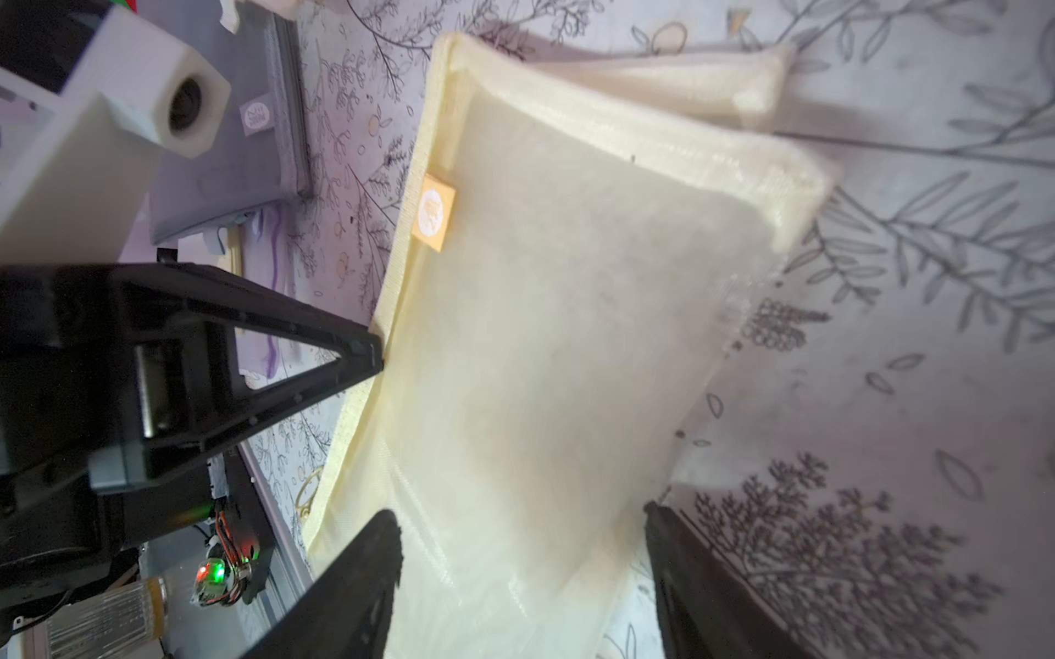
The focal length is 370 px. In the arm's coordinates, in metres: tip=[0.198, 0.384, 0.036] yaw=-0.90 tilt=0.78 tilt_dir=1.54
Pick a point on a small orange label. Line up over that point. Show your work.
Small orange label: at (437, 193)
Going straight down, the gripper lands at: (569, 500)
Gap right in the image: about -0.051 m
Gap up in the image: about 0.095 m
Image right, in the arm's axes = (cos(yaw), sin(yaw)) = (cos(-0.90), sin(-0.90)) = (0.622, -0.783)
Image up, in the arm's axes = (-sin(yaw), cos(yaw)) = (0.783, 0.622)
Move = gap right * image right + gap up * image up = -0.051 * (0.622, -0.783) + 0.095 * (0.783, 0.622) = (0.043, 0.099) m
Goal = tip + move = (0.198, 0.384) + (0.043, 0.099) = (0.241, 0.483) m
Length of the move = sqrt(0.043^2 + 0.099^2) = 0.108 m
Already lined up (within 0.02 m)? 0.108 >= 0.02, so no
